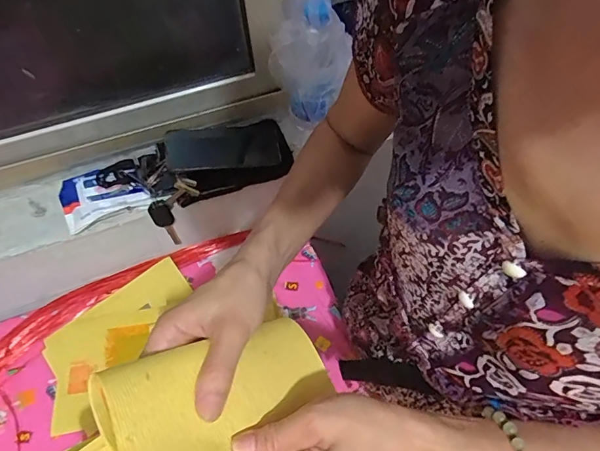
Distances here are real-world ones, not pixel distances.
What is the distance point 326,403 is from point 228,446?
67mm

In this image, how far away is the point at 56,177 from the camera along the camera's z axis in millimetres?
657

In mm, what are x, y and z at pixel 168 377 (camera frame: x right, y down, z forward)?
(-83, 95, 270)

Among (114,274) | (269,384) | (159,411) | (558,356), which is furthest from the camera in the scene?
(114,274)

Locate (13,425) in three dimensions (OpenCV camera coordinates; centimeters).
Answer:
(-41.3, 28.9, 62.0)

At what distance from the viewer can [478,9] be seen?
228 mm

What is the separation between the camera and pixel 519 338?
0.251m

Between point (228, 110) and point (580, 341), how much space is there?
0.561m

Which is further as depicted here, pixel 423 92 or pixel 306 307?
pixel 306 307

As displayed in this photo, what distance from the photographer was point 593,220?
190 millimetres

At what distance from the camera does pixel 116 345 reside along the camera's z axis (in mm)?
666

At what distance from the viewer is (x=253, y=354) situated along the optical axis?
318 mm

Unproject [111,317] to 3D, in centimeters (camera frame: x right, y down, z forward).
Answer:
(-30.4, 14.8, 69.2)

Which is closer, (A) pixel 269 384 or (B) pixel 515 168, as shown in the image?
(B) pixel 515 168

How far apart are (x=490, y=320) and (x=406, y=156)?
0.381 ft

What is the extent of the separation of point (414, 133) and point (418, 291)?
12.9cm

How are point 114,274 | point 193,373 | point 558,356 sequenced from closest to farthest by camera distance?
point 558,356, point 193,373, point 114,274

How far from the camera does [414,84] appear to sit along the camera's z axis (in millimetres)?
259

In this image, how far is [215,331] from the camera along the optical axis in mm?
292

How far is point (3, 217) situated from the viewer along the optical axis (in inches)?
25.58

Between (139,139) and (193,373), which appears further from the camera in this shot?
(139,139)

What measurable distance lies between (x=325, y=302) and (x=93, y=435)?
38.0cm

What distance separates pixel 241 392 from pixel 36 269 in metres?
0.507
